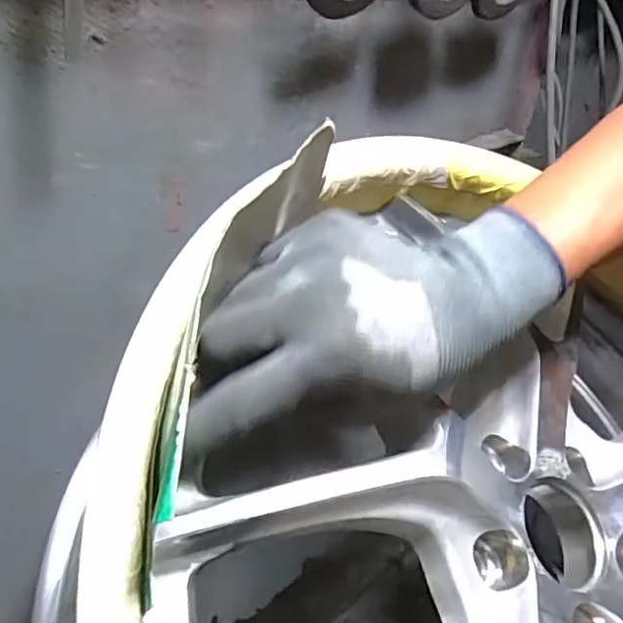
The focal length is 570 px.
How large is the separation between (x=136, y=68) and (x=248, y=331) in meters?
0.27

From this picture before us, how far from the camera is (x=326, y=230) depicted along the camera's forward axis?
26.2cm

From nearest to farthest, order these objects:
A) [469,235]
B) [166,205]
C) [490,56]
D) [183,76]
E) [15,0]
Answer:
[469,235] → [15,0] → [183,76] → [166,205] → [490,56]

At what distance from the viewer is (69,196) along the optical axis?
42.8cm

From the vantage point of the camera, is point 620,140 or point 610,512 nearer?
point 620,140

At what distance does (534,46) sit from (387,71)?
0.828 ft

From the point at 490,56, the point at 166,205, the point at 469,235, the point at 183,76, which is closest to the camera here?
the point at 469,235

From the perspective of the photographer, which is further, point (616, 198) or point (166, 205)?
point (166, 205)

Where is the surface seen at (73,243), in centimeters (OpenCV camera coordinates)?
(-18.2, -5.3, 44.1)

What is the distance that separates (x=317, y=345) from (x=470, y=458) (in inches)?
5.32

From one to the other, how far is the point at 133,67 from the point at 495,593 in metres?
0.41

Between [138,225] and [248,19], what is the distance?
7.43 inches

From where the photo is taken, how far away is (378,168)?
1.243 ft

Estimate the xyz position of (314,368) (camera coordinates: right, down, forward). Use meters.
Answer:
(0.001, 0.022, 0.227)

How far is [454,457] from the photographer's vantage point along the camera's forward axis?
29.5 centimetres

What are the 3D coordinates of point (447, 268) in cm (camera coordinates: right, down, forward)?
(6.3, -2.1, 26.5)

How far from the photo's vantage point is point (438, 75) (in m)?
0.65

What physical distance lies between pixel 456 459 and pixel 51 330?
328 mm

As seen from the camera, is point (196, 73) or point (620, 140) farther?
point (196, 73)

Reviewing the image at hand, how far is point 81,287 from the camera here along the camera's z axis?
1.499 feet

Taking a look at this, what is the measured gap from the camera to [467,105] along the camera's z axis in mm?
704

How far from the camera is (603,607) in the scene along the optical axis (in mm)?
317

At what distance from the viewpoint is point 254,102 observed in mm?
494
